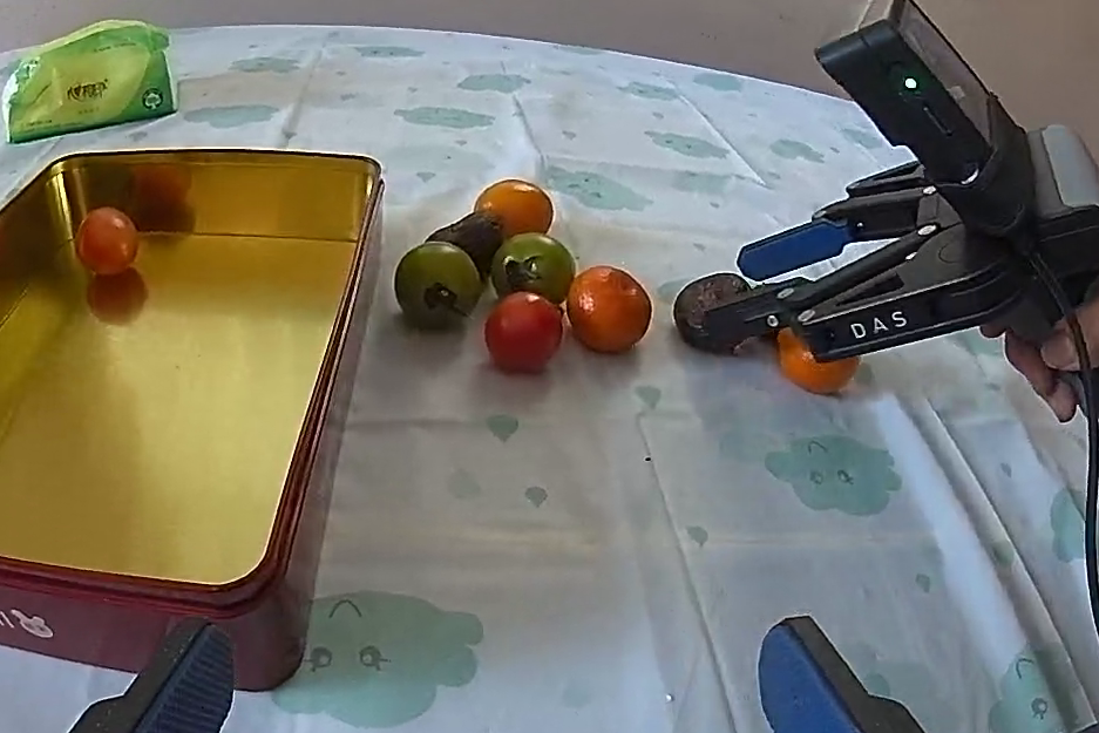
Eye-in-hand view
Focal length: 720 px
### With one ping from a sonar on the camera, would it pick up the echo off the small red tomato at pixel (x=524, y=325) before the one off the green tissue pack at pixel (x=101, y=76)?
yes

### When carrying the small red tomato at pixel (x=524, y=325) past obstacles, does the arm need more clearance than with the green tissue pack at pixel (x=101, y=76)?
no

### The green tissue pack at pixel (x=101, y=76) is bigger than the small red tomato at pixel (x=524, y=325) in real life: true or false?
true

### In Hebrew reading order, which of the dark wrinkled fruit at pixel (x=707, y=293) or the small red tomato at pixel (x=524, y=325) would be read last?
the small red tomato

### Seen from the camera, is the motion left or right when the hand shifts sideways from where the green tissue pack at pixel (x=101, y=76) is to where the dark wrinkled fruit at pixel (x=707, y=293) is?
right

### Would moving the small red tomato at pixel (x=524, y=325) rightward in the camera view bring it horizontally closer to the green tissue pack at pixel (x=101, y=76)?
no

